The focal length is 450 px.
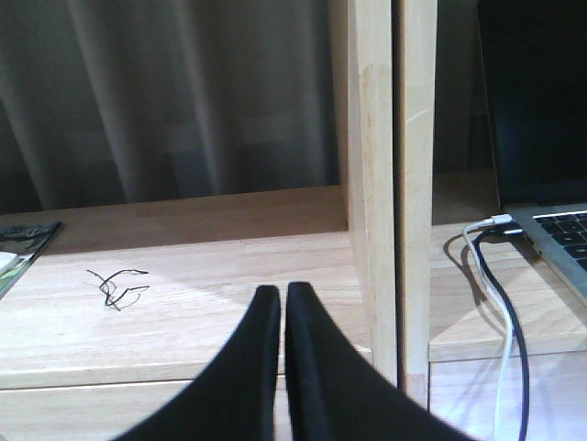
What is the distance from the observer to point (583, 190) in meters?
0.47

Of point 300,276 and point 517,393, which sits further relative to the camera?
point 300,276

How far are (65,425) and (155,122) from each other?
409 millimetres

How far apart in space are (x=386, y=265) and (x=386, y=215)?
36mm

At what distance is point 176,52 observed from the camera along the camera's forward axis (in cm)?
61.7

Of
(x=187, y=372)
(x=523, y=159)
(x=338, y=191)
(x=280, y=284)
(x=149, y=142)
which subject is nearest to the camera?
(x=187, y=372)

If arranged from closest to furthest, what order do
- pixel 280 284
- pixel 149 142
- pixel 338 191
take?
pixel 280 284 → pixel 338 191 → pixel 149 142

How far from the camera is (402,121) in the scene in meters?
0.26

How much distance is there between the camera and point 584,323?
13.22 inches

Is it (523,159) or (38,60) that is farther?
(38,60)

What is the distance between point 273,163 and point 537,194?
1.152 feet

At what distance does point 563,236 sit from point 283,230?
27.2 cm

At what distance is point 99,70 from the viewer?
0.62 metres

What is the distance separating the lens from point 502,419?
0.36m

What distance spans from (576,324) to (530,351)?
0.129 feet

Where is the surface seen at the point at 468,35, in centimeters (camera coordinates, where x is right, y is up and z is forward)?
(23.1, 20.7, 56.9)

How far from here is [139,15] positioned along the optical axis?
1.953 feet

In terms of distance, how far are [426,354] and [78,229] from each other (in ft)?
1.46

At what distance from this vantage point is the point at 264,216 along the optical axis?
0.55 metres

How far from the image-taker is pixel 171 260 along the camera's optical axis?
1.577 ft

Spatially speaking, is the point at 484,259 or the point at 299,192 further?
the point at 299,192

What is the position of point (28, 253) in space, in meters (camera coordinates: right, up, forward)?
(-0.289, -0.059, 0.522)

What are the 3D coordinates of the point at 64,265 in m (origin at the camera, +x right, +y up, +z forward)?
(-0.236, -0.070, 0.496)
